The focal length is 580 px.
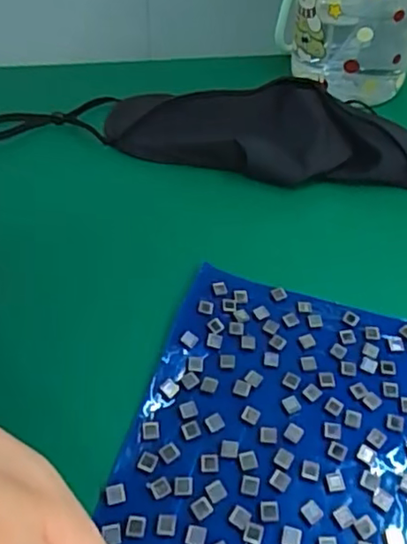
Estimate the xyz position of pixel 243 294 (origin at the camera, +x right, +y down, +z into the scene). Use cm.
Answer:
(1.9, 1.0, 27.4)

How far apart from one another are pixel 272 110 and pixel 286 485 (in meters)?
0.20

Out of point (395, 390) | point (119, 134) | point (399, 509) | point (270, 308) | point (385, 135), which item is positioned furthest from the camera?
point (119, 134)

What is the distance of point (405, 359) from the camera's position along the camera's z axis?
25.4 centimetres

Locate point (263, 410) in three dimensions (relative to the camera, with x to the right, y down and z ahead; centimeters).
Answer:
(2.4, 5.4, 23.8)

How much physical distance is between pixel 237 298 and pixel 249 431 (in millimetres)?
64

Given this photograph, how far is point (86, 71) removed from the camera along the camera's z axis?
0.42m

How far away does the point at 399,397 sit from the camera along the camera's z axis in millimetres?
241

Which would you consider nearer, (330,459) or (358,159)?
(330,459)

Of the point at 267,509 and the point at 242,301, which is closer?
the point at 267,509

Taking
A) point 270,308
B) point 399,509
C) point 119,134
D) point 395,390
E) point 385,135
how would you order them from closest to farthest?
point 399,509, point 395,390, point 270,308, point 385,135, point 119,134

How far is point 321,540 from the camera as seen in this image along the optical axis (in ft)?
0.68

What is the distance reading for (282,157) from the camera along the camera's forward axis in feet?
1.06

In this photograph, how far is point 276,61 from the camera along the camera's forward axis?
437 millimetres

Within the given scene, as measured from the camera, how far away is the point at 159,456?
22.5 centimetres

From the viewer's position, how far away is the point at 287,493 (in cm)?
21.7

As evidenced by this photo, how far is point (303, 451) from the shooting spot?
8.90 inches

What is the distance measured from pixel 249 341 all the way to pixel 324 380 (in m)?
0.04

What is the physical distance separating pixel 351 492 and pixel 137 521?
76mm

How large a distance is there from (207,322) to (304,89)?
160 millimetres

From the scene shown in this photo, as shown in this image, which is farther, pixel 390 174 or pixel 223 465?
pixel 390 174

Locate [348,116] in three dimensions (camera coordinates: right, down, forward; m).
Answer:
(0.083, -0.089, 0.321)

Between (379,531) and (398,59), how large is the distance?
0.912ft
